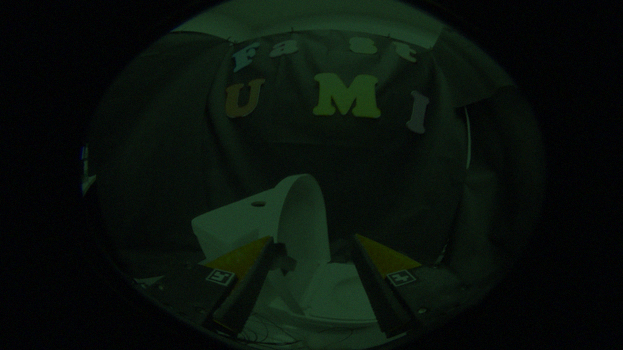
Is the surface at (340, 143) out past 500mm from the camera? yes
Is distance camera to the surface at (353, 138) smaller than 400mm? no
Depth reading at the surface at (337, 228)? approx. 713mm
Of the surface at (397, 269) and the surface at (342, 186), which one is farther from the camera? the surface at (342, 186)
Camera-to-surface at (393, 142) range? approx. 629mm
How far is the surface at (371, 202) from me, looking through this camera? approx. 679mm
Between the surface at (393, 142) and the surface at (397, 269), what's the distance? approx. 673mm
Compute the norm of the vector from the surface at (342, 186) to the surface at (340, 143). approx. 217mm
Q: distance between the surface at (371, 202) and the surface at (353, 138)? approx. 334mm
